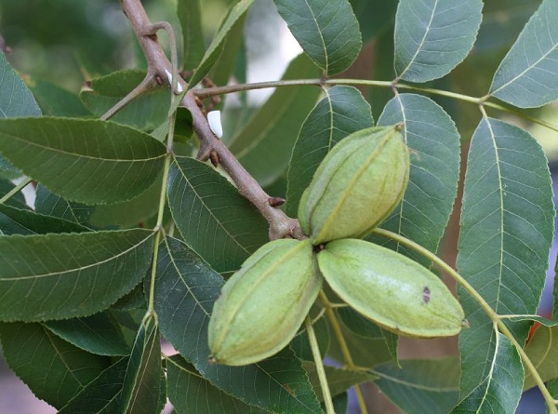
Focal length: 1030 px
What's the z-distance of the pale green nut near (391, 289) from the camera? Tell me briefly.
Around 286 mm.
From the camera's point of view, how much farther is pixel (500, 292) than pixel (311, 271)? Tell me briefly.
By about 47 mm.
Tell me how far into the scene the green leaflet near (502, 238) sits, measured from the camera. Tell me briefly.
That's 343 mm.
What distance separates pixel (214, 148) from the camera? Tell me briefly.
The camera is 349 mm from pixel (214, 148).
